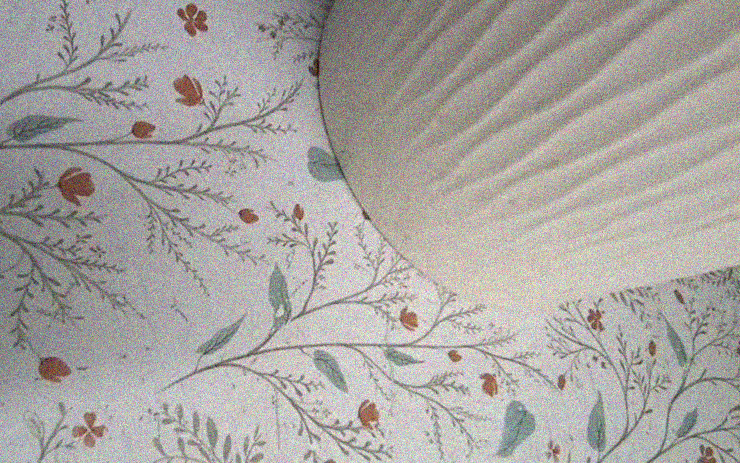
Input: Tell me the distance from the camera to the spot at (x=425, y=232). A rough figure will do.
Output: ~0.28 m.
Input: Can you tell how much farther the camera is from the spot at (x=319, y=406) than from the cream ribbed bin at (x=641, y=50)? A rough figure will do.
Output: ~0.06 m.
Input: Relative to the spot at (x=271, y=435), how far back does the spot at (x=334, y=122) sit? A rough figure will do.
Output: ~0.06 m.
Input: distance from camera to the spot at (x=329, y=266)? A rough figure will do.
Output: ~0.28 m.
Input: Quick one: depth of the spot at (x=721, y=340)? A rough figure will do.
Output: ~0.44 m.
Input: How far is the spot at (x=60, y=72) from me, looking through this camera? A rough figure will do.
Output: ~0.23 m.
